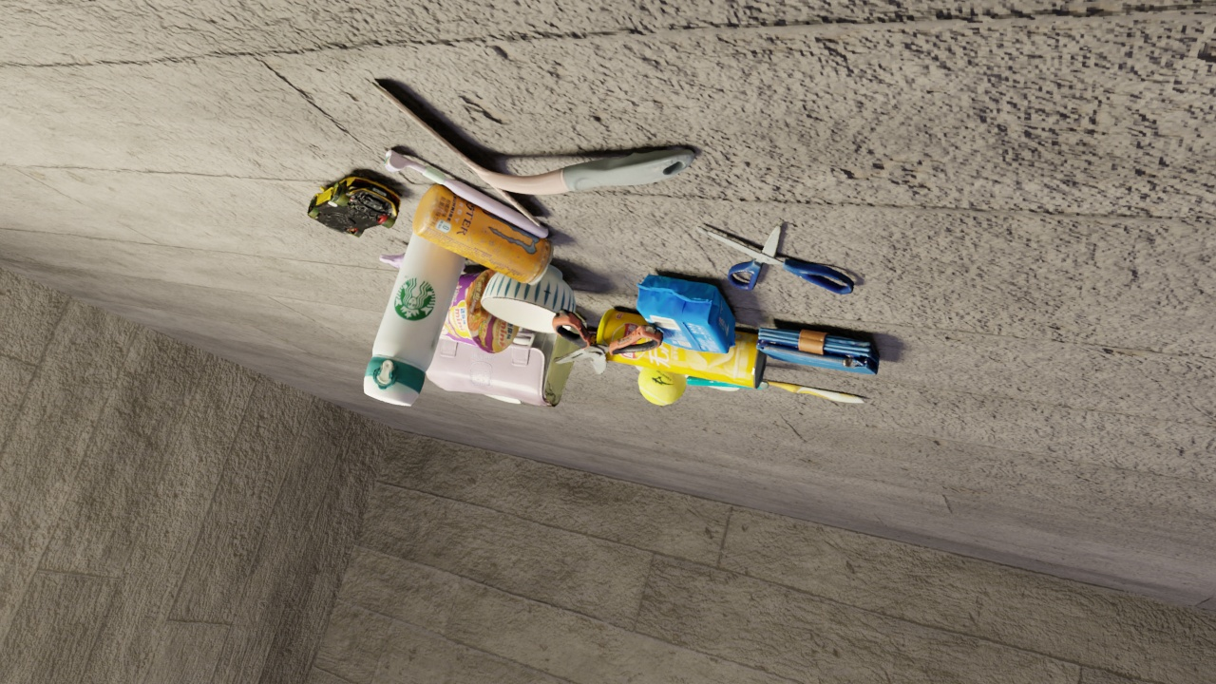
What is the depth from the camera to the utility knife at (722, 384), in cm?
124.1
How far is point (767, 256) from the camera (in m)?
0.849
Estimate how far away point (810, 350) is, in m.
1.020
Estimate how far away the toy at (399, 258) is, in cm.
111.8
